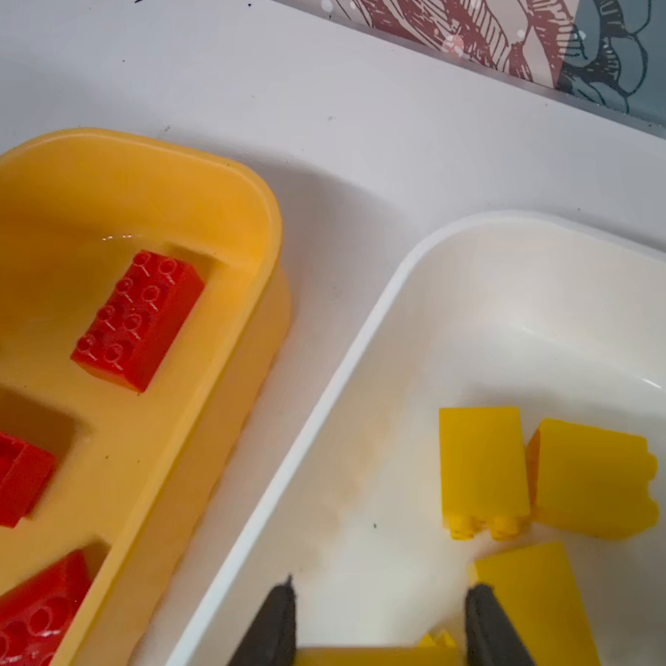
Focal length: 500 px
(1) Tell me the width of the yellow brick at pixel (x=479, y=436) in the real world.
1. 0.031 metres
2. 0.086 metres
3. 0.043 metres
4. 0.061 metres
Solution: 1.
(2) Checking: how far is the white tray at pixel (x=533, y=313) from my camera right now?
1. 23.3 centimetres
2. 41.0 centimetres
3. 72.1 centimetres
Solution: 1.
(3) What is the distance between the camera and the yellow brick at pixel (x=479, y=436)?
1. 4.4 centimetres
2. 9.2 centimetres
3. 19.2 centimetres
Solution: 3.
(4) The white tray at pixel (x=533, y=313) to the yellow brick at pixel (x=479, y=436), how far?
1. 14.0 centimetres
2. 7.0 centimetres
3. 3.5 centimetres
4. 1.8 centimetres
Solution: 2.
